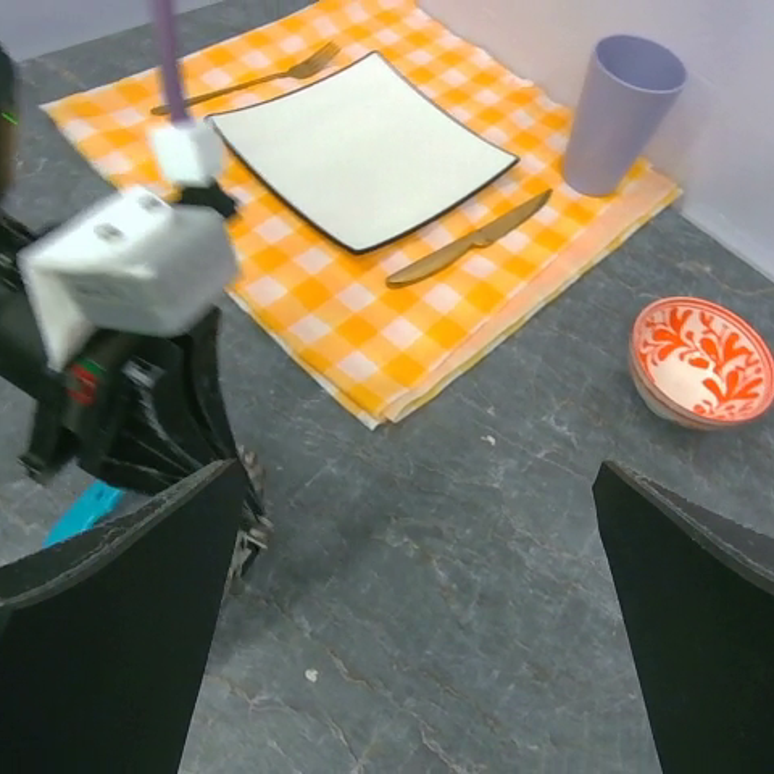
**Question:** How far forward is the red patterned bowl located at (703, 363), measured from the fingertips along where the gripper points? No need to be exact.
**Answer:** about 27cm

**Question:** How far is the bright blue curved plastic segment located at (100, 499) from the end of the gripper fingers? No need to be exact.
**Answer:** about 31cm

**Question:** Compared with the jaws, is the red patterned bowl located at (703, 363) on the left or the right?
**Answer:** right

